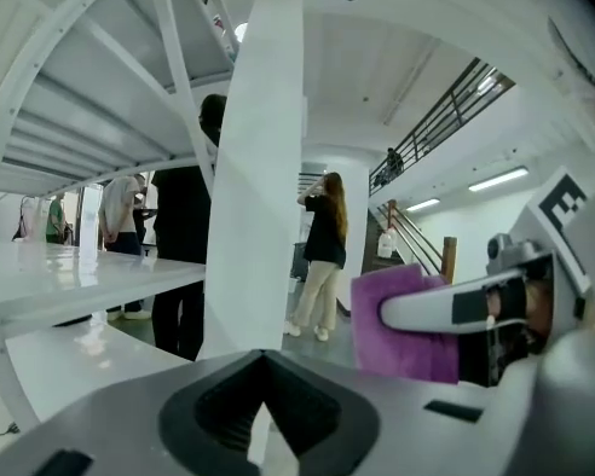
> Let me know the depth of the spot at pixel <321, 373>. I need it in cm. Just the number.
7.2
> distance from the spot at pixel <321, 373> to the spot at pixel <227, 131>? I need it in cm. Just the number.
54.7
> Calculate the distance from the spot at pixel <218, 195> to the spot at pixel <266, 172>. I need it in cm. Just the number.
13.4
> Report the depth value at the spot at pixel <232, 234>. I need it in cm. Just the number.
42.7
